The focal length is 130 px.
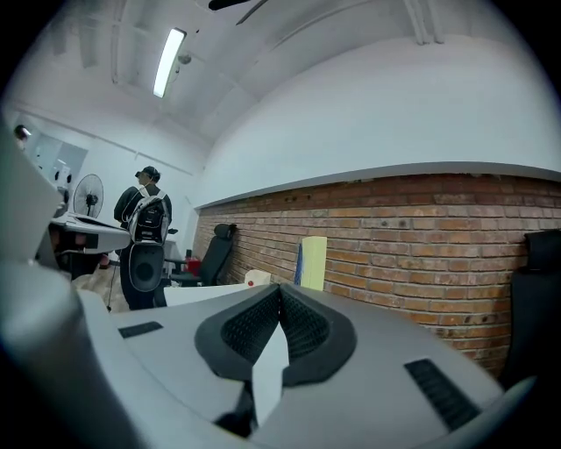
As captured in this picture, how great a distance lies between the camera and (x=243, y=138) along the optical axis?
1549mm

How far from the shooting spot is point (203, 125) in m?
2.227

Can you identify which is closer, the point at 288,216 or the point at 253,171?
the point at 288,216

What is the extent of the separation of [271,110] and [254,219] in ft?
4.155

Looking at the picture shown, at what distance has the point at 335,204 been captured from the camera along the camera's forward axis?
728 millimetres

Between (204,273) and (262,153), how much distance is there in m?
1.274

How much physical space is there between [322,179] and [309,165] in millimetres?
120

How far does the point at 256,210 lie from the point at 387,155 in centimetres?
103.6

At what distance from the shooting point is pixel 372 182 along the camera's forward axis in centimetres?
60.9

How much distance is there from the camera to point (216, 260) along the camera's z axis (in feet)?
3.772

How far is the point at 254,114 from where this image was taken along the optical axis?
1558 mm

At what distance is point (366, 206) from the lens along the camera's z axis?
1.999 feet

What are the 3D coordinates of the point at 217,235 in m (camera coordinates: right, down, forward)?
(-0.679, 0.147, 1.350)

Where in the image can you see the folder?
(314, 262)

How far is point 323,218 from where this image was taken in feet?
2.501

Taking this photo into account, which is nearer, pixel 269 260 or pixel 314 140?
pixel 314 140

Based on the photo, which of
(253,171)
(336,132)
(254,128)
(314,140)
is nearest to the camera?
(336,132)

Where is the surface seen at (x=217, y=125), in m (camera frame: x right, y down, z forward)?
(-1.285, -1.962, 2.214)
